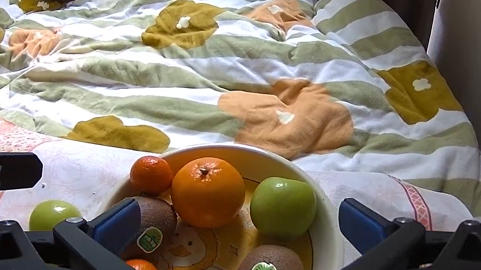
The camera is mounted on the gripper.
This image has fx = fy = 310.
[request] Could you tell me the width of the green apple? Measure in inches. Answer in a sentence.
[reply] I'd put it at 2.1 inches.
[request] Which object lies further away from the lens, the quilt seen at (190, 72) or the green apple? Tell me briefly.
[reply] The quilt, by depth.
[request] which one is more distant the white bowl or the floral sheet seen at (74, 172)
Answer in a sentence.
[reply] The floral sheet sits farther back.
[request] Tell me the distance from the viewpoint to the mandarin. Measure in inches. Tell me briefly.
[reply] Looks like 10.0 inches.
